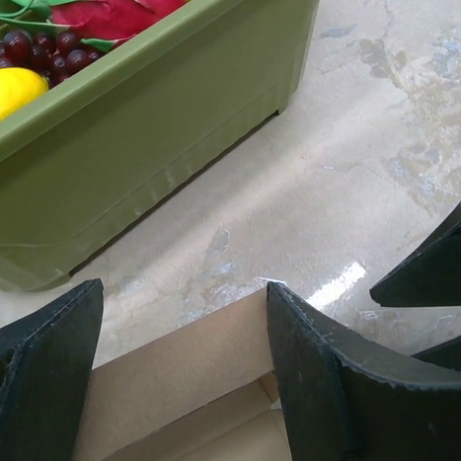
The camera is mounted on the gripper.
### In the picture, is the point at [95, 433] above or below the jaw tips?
Below

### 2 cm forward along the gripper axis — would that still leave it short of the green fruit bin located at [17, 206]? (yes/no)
Yes

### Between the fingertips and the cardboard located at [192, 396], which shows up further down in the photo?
The cardboard located at [192, 396]

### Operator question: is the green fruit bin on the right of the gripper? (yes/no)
No

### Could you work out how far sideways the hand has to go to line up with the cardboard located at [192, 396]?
Right: 0.4 cm

